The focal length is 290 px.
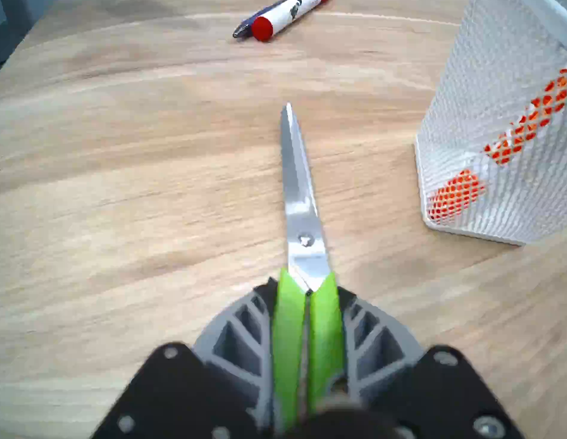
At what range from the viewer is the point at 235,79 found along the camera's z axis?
0.19 meters

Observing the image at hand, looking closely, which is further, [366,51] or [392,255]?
[366,51]

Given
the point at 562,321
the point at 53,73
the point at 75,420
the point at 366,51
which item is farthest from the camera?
the point at 366,51

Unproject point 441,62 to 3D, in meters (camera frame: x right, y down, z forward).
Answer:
(0.143, -0.144, 0.238)

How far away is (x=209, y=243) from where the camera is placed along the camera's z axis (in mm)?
132

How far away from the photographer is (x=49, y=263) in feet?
0.40

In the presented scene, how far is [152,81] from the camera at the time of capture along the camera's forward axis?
0.614ft

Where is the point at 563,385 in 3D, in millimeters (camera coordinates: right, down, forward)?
(136, 83, 106)

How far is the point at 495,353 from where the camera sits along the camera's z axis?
0.376 ft

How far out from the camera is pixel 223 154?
0.523 ft

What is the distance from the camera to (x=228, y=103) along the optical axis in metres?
0.18

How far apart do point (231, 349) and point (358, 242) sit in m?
0.08

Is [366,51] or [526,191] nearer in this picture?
[526,191]

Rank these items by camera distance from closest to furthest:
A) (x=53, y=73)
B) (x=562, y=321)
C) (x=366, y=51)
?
(x=562, y=321) < (x=53, y=73) < (x=366, y=51)

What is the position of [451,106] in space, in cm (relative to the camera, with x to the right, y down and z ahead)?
(7.8, -5.4, 12.5)

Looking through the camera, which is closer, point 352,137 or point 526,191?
point 526,191

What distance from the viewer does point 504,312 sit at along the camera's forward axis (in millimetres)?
124

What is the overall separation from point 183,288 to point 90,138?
4.23 inches

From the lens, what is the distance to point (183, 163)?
0.15 meters

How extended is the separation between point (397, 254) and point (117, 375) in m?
0.13

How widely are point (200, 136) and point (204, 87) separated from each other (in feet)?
0.15

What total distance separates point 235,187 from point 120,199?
56 millimetres

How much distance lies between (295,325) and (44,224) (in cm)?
12.8
